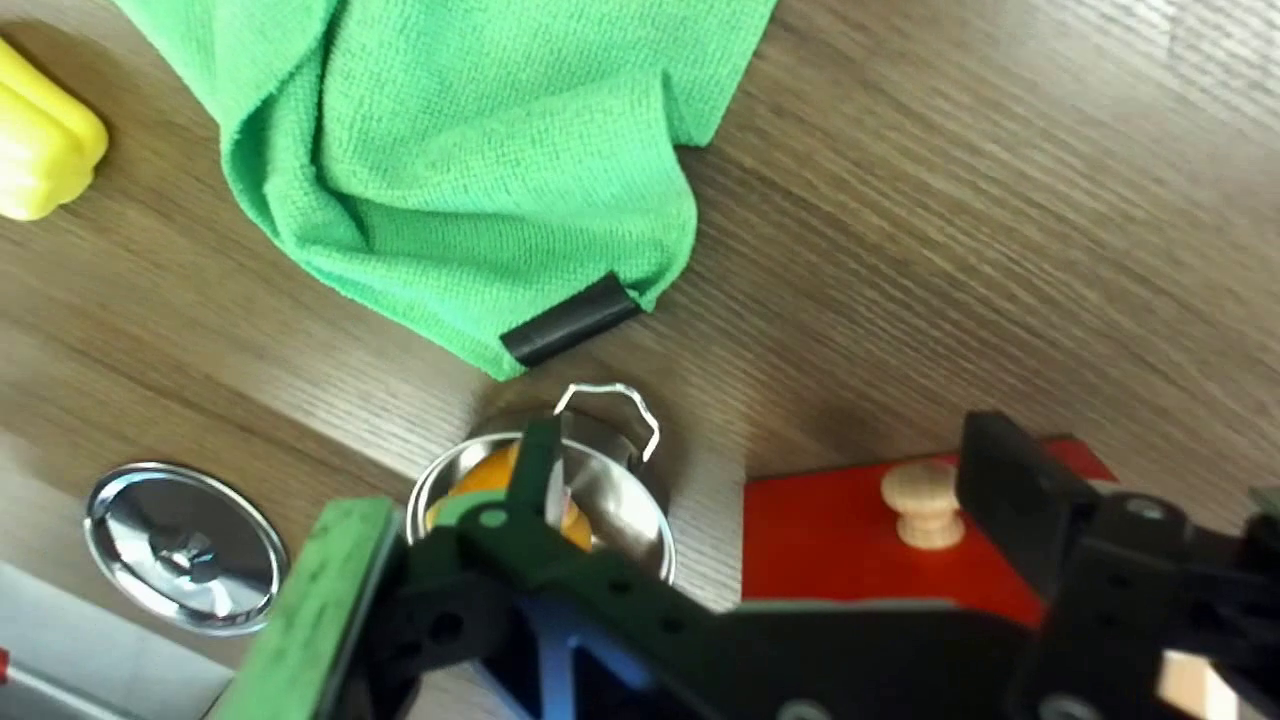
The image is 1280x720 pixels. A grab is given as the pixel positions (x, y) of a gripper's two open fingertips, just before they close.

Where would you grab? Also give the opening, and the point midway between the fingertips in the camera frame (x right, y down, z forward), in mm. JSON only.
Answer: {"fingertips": [[613, 476], [681, 441]], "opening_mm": 32, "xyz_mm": [2, 37, 277]}

